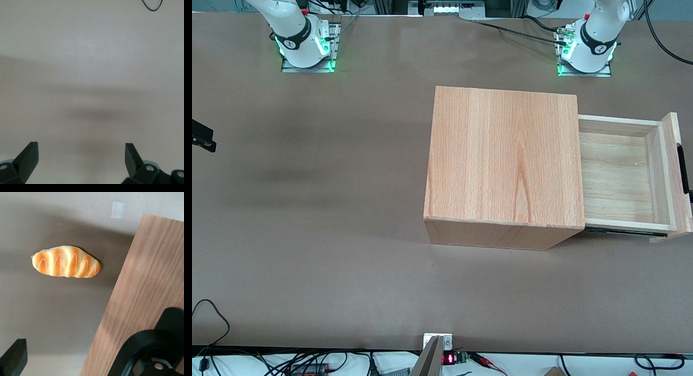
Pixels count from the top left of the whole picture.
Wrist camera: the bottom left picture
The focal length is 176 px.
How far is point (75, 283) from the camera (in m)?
0.387
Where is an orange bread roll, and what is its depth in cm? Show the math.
Location: (66, 261)
Edges: (31, 259), (100, 263)
Span in the image = sqrt((100 - 31)^2 + (263 - 259)^2) = 69 px
True span: about 13.4 cm
Distance = focal length * true span / span in the image = 176 * 13.4 / 69 = 34.2 cm
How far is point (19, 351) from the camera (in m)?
0.131
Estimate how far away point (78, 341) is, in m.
0.461
